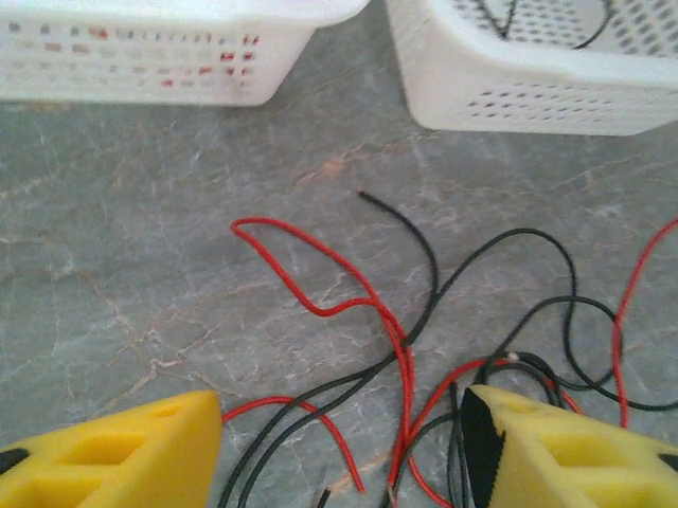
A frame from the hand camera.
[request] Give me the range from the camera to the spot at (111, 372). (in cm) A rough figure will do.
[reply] 20 cm
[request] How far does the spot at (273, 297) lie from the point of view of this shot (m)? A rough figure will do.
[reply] 0.23 m
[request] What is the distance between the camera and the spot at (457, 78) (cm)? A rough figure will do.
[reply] 22 cm
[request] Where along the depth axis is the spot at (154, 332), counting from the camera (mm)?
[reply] 208 mm
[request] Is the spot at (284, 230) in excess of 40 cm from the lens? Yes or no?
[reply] no
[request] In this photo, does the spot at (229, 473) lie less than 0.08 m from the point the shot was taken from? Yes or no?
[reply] no
